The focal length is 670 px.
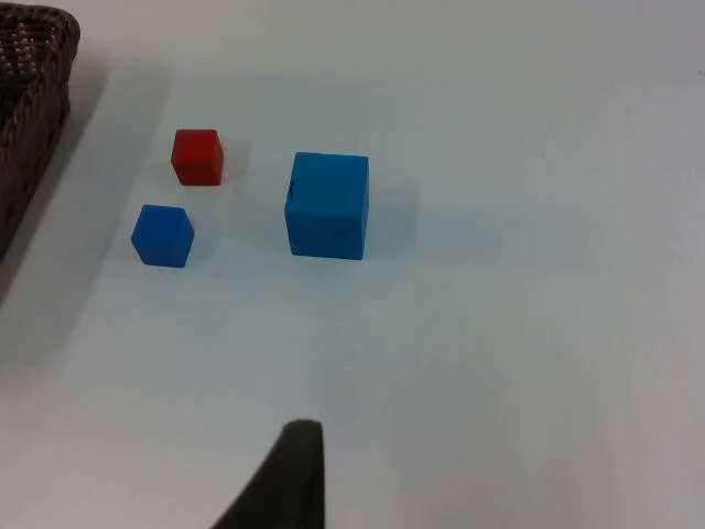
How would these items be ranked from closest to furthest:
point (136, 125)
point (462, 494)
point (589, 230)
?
point (462, 494) → point (589, 230) → point (136, 125)

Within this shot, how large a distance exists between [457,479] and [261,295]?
0.554ft

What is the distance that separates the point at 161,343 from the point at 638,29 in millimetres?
498

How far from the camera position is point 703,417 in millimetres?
375

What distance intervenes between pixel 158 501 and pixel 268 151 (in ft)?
0.902

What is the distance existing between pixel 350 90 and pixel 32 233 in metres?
0.269

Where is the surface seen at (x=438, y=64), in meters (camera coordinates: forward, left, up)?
(0.579, -0.076, 0.188)

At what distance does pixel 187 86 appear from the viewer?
56.4 centimetres

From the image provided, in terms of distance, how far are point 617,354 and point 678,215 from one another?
133 millimetres

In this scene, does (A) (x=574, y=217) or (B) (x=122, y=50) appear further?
(B) (x=122, y=50)

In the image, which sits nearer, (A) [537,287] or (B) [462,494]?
(B) [462,494]

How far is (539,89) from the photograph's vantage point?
559 mm

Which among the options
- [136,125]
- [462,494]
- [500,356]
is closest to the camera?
[462,494]

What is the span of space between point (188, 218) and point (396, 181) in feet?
0.501

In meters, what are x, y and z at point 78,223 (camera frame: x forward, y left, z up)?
(0.474, 0.191, 0.042)

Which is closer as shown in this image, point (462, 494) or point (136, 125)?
point (462, 494)

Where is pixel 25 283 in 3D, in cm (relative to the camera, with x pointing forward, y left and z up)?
(44.1, 21.2, 0.0)

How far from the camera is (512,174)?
50.0 cm

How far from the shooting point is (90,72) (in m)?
0.576

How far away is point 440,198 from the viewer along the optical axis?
48.6 cm

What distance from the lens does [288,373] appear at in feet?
1.307

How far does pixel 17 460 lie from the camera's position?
366mm

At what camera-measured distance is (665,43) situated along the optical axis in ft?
1.951
